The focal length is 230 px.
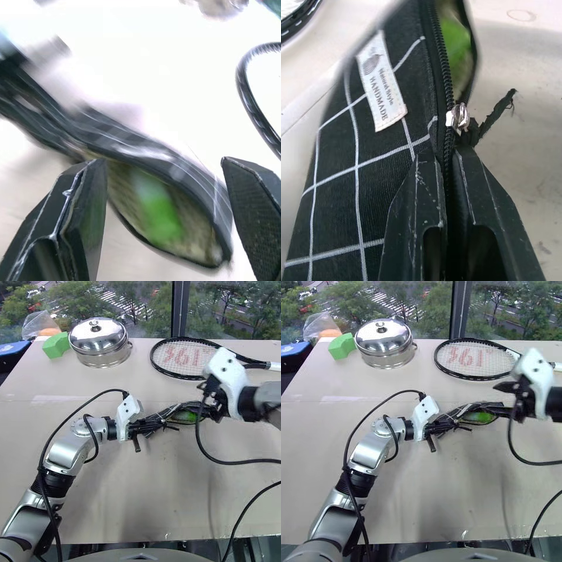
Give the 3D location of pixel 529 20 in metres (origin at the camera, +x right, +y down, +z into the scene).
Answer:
(0.144, -0.159, 0.304)

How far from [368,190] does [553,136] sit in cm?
15.2

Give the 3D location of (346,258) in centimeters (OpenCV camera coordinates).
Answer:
(-3.3, 5.2, 10.0)

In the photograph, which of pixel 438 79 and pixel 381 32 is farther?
pixel 381 32

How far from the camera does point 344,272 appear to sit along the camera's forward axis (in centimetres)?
9.8

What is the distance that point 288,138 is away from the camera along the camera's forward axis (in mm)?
192

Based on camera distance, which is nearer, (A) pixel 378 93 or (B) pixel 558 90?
(A) pixel 378 93

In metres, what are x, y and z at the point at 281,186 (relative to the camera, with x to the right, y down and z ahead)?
(-0.098, 0.032, 0.159)

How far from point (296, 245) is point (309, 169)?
0.06 metres

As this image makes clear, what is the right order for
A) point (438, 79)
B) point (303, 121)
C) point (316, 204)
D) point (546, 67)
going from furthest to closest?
point (546, 67) > point (303, 121) > point (316, 204) > point (438, 79)

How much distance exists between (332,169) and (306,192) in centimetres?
2.7

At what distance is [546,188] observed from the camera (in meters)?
0.15

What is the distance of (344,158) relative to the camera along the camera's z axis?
0.442 ft

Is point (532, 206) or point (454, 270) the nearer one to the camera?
point (454, 270)

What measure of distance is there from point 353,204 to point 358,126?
0.160ft

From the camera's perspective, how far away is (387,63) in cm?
13.6

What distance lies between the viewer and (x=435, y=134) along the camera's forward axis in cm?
8.8

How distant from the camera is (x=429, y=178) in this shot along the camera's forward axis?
0.07 m

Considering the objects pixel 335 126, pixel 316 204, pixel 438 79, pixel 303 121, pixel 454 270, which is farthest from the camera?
pixel 303 121

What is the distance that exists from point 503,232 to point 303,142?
17.9 cm

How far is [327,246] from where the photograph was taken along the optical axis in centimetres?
11.0

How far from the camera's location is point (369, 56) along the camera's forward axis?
6.09 inches
